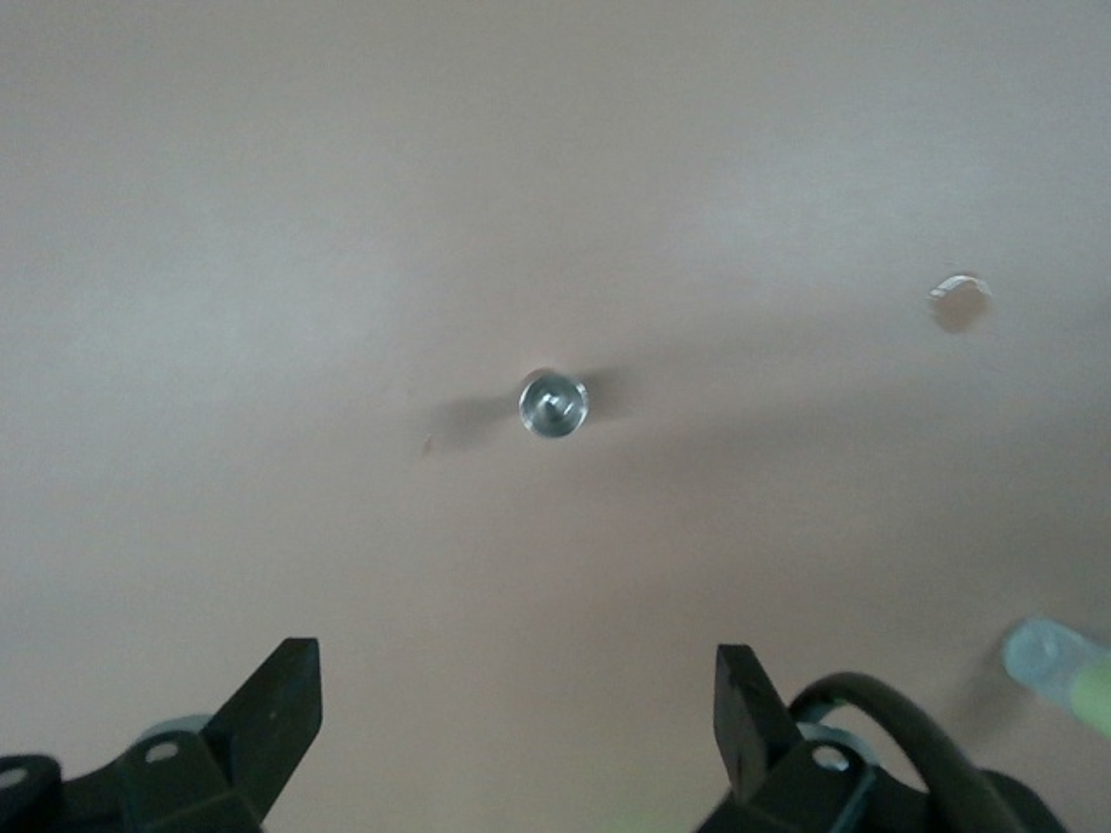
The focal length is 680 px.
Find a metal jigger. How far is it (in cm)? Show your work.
Location: (552, 398)
Edges: (519, 404), (587, 404)
Apparent size = 587 - 519 = 68 px
Physical size ≈ 5.1 cm
Distance = focal length · physical size / apparent size = 680 · 5.1 / 68 = 51.0 cm
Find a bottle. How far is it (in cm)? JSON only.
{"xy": [1059, 663], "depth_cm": 64.1}
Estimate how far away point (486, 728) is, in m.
0.646
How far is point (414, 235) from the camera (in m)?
0.573
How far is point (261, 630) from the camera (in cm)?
60.9
